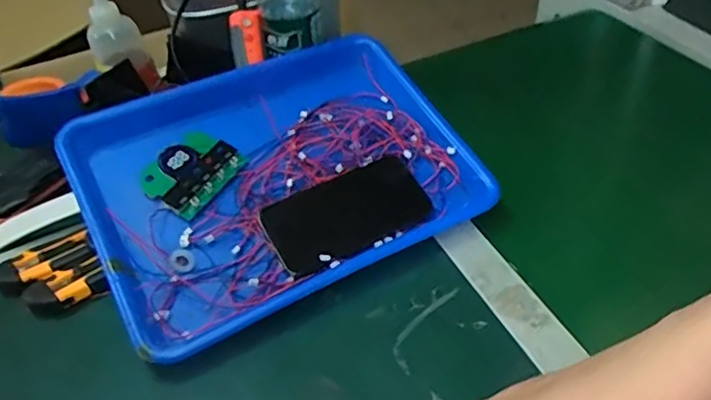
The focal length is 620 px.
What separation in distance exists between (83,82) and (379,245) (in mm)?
387

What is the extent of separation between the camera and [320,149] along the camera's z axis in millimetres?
590

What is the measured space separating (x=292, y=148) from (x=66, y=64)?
1.454 ft

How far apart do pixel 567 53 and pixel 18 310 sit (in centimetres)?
73.7

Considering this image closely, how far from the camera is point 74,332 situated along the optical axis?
1.608ft

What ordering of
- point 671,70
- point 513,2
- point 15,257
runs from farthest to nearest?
point 513,2 > point 671,70 > point 15,257

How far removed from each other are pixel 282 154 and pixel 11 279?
0.26 m

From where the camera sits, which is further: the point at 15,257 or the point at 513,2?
the point at 513,2

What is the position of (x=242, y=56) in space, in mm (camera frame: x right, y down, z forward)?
(-114, -146, 630)

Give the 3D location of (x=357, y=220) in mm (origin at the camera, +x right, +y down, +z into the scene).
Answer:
(2, 17, 541)

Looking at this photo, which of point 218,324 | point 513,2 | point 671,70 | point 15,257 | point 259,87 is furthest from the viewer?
point 513,2

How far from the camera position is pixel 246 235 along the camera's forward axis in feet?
1.76

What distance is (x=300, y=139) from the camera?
594 mm

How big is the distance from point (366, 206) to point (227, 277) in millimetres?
134

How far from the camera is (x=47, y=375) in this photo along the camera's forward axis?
46.2cm

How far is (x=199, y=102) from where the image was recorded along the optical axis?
1.955ft

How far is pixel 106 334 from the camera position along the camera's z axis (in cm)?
48.5

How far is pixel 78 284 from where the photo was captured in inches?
20.29

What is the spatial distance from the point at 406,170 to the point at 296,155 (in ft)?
0.34

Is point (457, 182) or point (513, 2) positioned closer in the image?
point (457, 182)

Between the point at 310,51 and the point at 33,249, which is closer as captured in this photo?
the point at 33,249

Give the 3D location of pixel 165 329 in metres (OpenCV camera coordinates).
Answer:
(-0.147, 0.100, 0.482)

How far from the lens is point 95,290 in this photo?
0.52m
